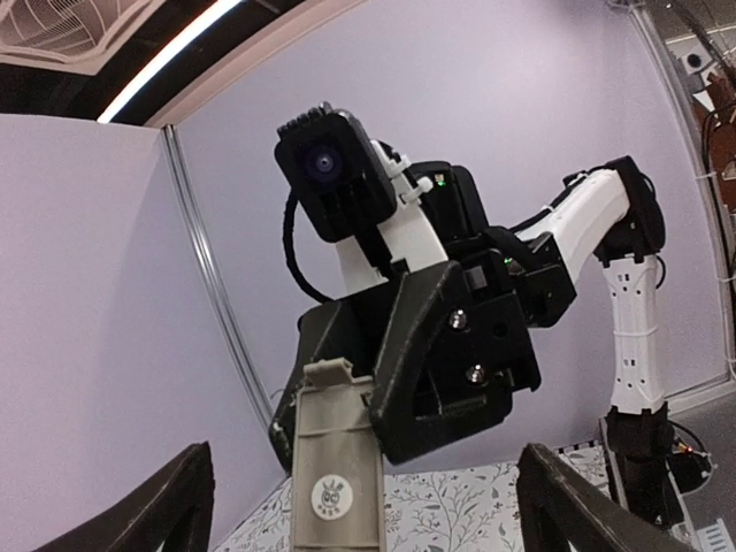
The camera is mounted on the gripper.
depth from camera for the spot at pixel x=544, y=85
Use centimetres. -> Roughly 57.0 cm.
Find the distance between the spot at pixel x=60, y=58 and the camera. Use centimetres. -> I'd estimate 144.4 cm.
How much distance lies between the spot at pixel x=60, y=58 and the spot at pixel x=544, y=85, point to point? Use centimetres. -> roughly 227.3 cm
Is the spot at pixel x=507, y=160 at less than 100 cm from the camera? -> yes
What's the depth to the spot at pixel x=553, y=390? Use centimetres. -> I'd estimate 64.1 cm.
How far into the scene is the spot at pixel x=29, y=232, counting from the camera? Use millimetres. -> Maybe 518 mm.
